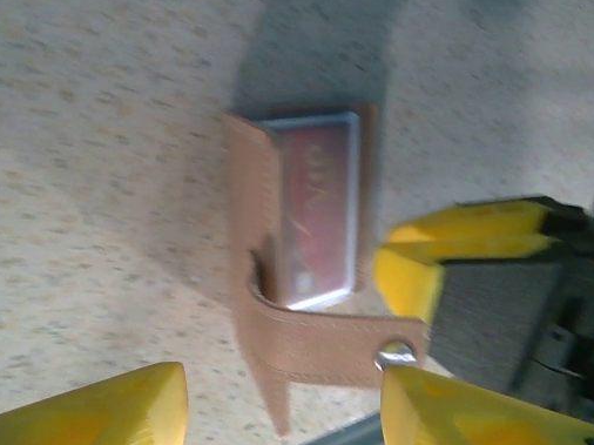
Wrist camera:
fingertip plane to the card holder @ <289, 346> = 3.2 centimetres
